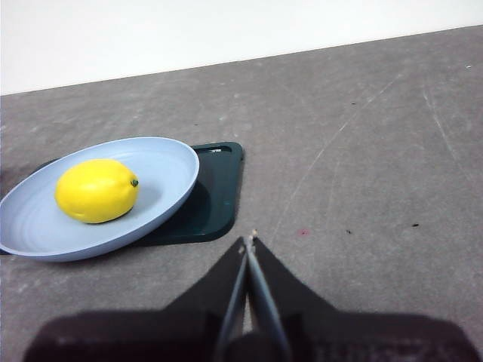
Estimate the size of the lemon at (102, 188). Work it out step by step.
True size ≈ 7.3 cm
Opposite edges: (57, 202), (136, 179)
Apparent size = √((136 − 57)² + (202 − 179)²) = 82 px
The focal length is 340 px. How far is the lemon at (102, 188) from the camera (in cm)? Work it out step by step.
Distance = focal length × true size / apparent size = 340 × 7.3 / 82 = 30.3 cm
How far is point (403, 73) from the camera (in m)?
0.53
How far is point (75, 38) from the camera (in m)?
0.71
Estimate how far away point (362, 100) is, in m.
0.47
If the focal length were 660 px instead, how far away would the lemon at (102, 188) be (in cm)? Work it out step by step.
Distance = focal length × true size / apparent size = 660 × 7.3 / 82 = 58.8 cm
